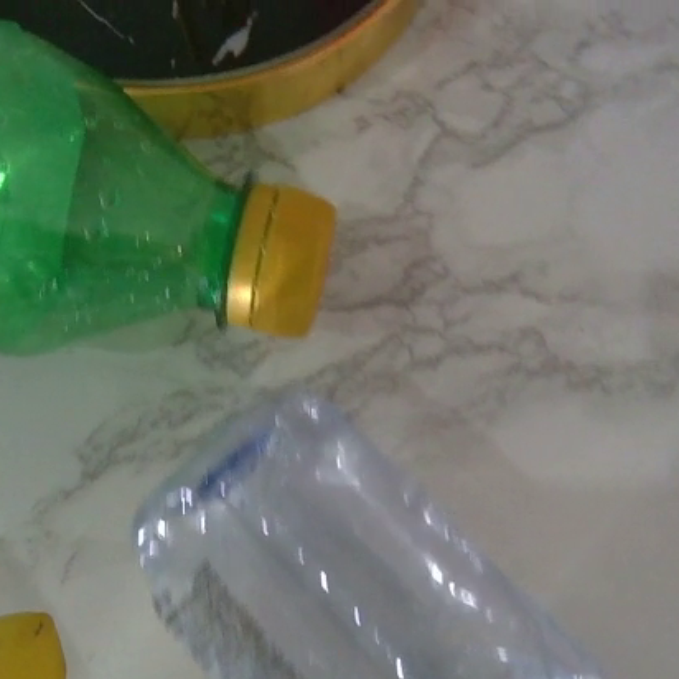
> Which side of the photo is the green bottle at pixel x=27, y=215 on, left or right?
left
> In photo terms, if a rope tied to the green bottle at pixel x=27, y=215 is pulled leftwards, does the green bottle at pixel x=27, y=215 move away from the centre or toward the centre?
away from the centre
